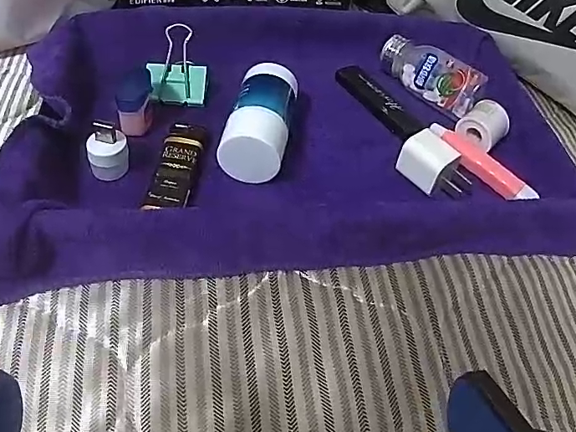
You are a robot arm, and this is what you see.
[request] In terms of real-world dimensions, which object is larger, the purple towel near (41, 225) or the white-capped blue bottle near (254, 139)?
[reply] purple towel
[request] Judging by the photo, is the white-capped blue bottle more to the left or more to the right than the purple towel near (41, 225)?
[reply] right
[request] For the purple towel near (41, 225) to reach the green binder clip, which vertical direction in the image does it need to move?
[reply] up
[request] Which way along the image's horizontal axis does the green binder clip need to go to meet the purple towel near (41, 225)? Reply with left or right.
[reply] left
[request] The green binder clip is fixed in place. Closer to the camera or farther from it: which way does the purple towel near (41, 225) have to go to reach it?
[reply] farther
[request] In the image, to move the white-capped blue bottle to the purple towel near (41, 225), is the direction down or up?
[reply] down
